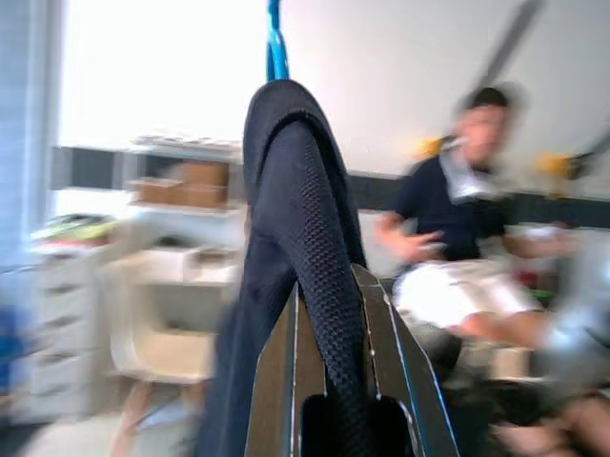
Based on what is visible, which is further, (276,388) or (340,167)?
(340,167)

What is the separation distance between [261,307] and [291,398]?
0.162 ft

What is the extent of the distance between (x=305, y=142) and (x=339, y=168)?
16 mm

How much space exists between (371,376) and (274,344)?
0.018 m

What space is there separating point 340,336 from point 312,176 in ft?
0.132

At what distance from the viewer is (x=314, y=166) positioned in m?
0.097

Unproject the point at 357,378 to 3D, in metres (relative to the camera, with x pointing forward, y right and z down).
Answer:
(0.067, 0.008, 0.026)

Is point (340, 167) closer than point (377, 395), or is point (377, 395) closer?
point (377, 395)

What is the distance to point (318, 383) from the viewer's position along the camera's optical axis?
0.064 metres

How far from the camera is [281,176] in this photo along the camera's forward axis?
101 millimetres

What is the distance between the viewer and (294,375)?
0.065 m

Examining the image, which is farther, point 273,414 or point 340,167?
point 340,167

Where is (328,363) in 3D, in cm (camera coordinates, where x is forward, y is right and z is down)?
(6.8, 0.3, 2.4)

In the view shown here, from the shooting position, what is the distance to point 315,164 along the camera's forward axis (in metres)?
0.098

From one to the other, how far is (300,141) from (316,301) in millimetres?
49

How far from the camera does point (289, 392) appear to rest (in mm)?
63

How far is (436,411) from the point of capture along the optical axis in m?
0.061

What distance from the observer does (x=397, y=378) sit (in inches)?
2.54

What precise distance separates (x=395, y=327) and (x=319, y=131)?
0.062 m

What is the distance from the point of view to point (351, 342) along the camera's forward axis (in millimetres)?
70

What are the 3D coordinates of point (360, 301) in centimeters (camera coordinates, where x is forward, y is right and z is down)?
(7.6, 1.0, 1.4)
